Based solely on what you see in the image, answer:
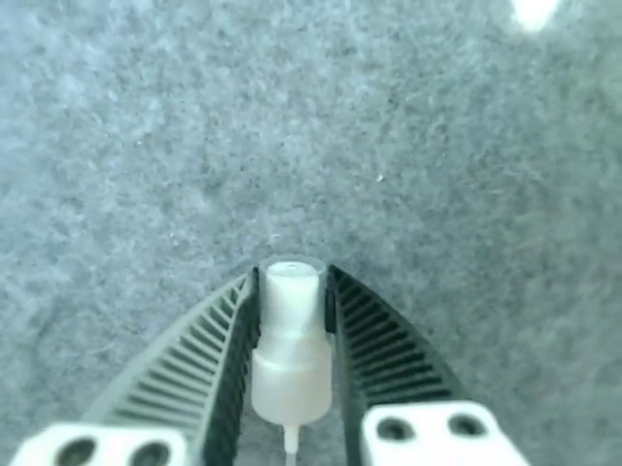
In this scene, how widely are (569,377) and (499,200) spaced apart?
2.74 inches

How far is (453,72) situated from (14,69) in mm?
117

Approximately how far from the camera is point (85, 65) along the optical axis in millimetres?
113

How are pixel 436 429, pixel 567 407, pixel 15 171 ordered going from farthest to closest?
pixel 567 407
pixel 15 171
pixel 436 429

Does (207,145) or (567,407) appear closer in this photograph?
(207,145)

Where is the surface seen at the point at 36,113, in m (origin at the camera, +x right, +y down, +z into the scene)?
(-0.071, -0.032, 0.115)

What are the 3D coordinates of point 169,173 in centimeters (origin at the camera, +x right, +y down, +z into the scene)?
(-3.9, -1.7, 12.2)

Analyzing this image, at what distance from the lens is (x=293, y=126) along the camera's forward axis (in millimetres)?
122

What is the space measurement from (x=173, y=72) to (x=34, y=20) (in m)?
0.035

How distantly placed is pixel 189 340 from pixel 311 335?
1.47 inches

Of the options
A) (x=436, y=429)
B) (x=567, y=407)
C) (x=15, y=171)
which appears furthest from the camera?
(x=567, y=407)

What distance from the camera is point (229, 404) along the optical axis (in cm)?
9.4

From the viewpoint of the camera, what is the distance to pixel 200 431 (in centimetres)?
7.6

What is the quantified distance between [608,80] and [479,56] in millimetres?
41

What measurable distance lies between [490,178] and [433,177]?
18 millimetres

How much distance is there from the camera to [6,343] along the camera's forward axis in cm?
12.7

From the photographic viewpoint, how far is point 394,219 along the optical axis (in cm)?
13.2

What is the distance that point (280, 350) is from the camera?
0.123 m

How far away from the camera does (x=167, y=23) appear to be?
113 millimetres

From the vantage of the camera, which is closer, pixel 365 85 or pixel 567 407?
pixel 365 85

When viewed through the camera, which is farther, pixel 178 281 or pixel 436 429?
pixel 178 281

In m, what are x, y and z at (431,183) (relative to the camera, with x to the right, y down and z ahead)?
(0.036, -0.015, 0.131)

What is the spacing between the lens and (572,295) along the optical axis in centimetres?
14.4
